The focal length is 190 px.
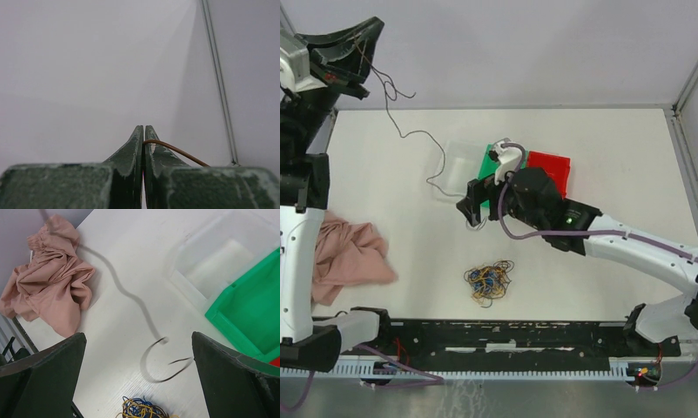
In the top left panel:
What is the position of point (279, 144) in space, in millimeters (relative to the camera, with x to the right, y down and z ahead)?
(641, 182, 836)

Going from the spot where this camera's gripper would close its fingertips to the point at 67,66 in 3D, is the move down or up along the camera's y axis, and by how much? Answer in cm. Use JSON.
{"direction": "up", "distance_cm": 13.6}

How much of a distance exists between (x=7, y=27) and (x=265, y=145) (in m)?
1.116

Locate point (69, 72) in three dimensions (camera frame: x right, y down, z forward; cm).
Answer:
(-21.8, -9.9, 59.0)

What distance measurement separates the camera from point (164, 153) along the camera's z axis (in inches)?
3.50

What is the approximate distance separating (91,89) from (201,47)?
569 millimetres

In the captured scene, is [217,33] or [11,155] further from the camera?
[217,33]

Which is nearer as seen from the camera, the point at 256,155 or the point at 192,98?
the point at 192,98

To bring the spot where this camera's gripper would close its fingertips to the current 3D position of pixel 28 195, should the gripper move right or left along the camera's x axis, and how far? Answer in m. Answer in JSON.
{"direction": "left", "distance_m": 0.021}

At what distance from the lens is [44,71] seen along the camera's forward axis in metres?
0.557

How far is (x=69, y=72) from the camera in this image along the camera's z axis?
589 mm

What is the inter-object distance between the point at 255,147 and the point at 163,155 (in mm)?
1051

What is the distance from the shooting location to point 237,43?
824 mm

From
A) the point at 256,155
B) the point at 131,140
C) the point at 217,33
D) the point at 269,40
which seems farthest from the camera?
the point at 256,155

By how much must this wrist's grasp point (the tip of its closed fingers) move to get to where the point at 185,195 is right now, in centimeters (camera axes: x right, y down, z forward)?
(0.4, -0.5, -12.0)

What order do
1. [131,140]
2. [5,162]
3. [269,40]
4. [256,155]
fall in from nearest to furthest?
[131,140] → [5,162] → [269,40] → [256,155]

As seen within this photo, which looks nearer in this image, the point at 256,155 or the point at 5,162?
the point at 5,162

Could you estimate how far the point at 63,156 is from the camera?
0.585 metres

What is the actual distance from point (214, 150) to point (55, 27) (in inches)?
35.39

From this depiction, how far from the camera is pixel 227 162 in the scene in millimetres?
1045

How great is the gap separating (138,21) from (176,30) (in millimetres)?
186

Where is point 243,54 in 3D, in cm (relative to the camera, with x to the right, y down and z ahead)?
(46.2, -22.4, 81.8)

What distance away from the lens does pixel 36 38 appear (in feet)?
1.784

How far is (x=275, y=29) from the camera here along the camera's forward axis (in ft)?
2.272

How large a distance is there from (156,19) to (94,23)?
0.253 meters

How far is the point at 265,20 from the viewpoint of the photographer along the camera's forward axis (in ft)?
2.315

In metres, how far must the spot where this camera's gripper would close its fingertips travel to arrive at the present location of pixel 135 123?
0.569
